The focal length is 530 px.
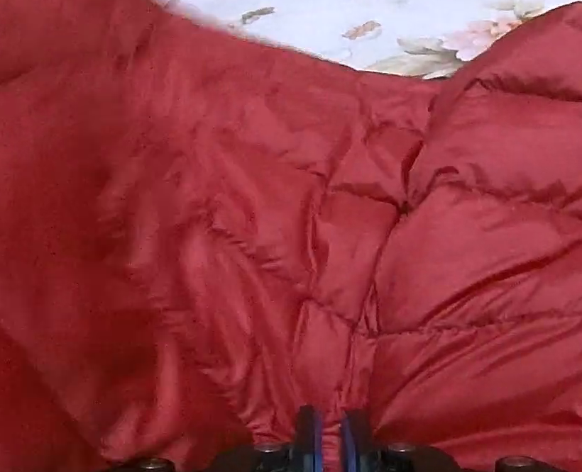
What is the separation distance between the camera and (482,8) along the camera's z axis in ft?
1.259

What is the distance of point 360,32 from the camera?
39.4cm

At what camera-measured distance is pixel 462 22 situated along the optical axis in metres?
0.370

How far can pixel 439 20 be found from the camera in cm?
38.1

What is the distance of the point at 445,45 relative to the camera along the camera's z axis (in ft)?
1.117

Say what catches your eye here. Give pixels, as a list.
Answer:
- red padded jacket [470, 249]

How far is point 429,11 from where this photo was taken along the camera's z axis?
402mm
